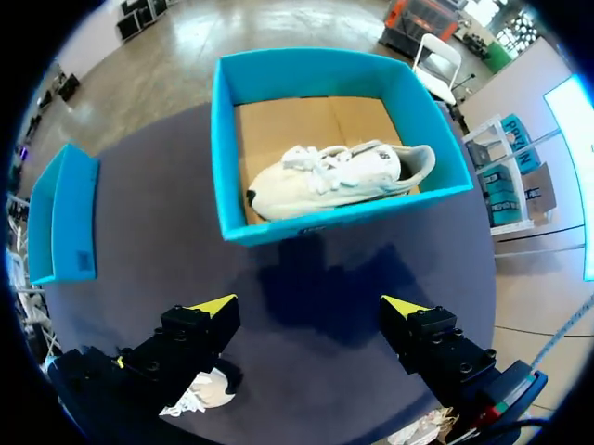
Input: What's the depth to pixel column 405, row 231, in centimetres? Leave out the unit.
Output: 35.7
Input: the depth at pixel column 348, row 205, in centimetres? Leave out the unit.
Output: 27.2
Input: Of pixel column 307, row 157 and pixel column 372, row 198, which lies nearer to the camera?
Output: pixel column 307, row 157
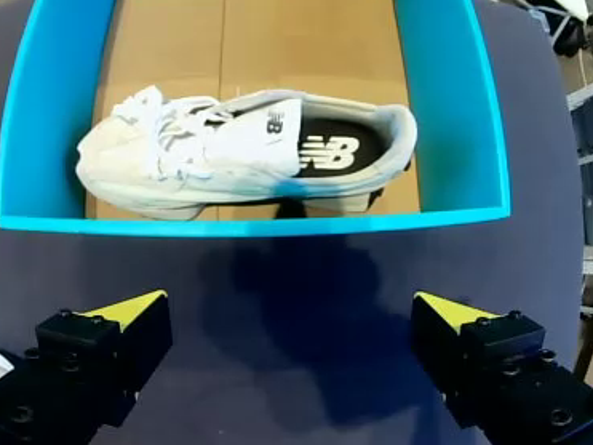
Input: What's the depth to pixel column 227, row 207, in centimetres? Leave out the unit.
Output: 32.1
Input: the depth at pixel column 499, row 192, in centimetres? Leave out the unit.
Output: 21.6
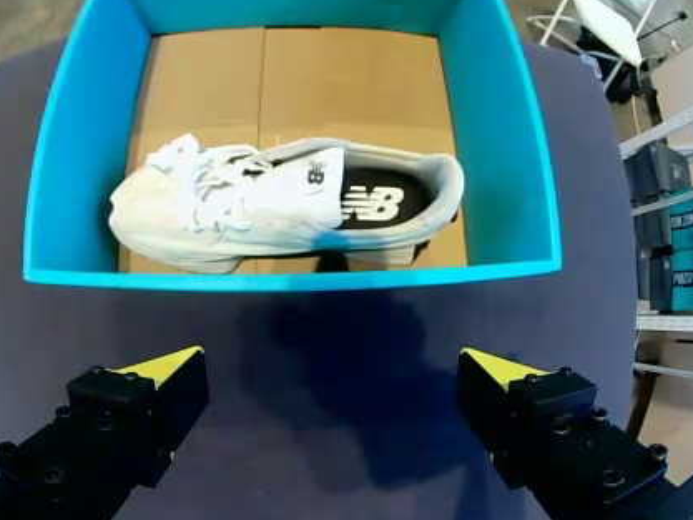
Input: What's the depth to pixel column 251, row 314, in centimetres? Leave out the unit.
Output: 31.8
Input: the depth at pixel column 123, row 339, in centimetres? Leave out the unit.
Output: 29.7
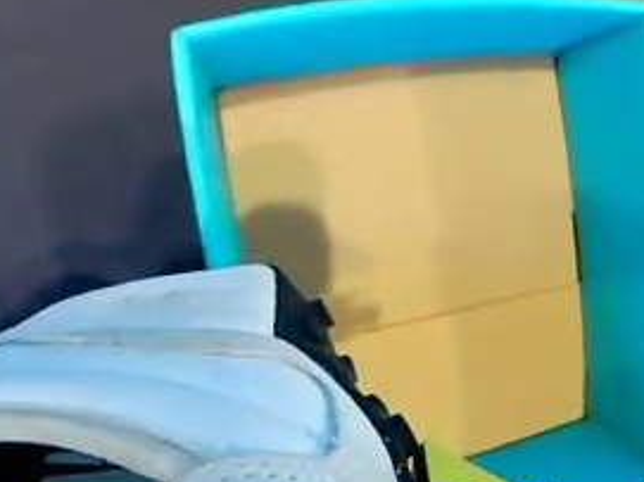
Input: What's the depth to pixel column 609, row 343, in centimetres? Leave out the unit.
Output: 37.7
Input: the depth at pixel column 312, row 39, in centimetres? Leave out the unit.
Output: 27.3
